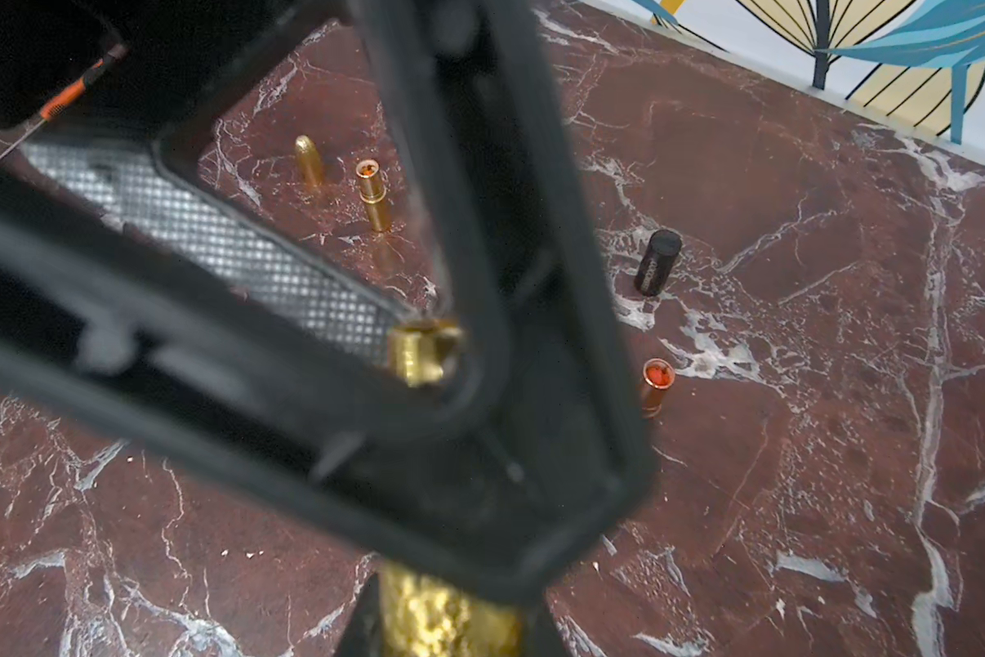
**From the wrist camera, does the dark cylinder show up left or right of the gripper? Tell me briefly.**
Looks like right.

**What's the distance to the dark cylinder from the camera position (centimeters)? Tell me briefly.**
About 35.7 centimeters.

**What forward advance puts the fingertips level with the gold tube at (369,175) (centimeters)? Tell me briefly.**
32.4 centimeters in the pointing direction.

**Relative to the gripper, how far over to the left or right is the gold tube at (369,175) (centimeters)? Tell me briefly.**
Should be 5.8 centimeters to the left.

